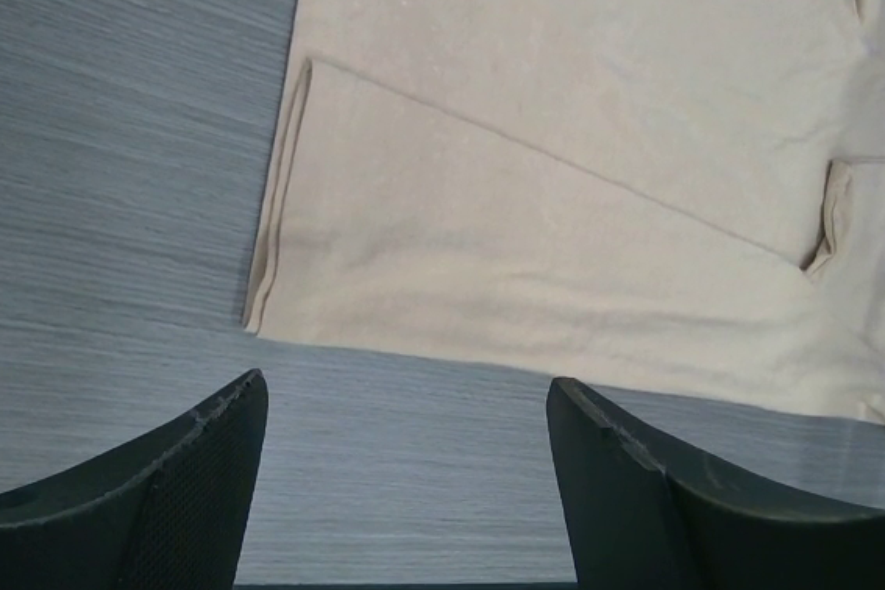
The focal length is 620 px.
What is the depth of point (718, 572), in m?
0.067
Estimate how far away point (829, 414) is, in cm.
51.5
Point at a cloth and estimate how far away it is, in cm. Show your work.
Position in the image: (867, 269)
Endpoints: (865, 164), (865, 341)
Size in the image = 341 - 164 = 177 px
Real size ≈ 15.0 cm
Distance from the camera = focal length · real size / size in the image = 620 · 15.0 / 177 = 52.5 cm
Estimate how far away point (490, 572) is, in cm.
38.8
